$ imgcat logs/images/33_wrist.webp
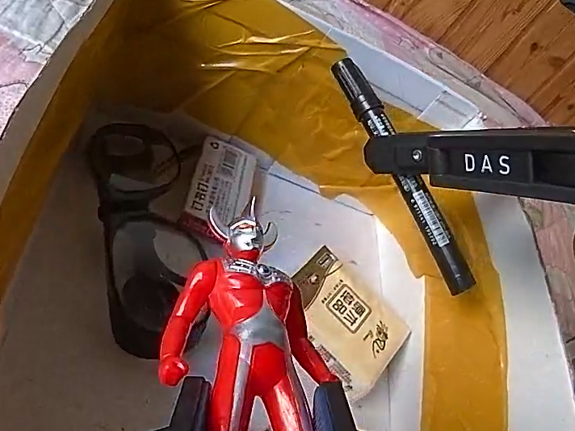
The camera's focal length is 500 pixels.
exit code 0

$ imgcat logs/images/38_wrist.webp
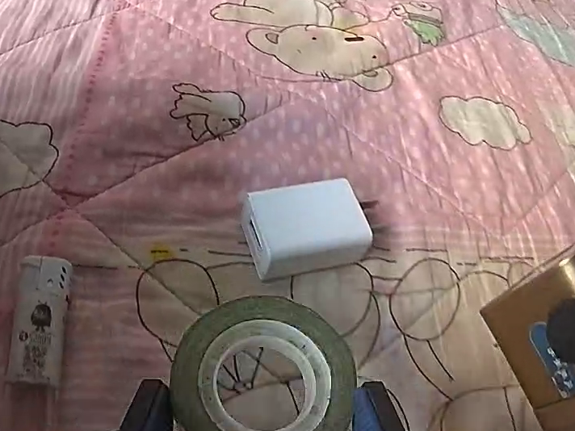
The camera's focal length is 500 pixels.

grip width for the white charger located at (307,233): 4.6 centimetres
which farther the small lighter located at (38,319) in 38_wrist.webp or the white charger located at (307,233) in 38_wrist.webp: The white charger
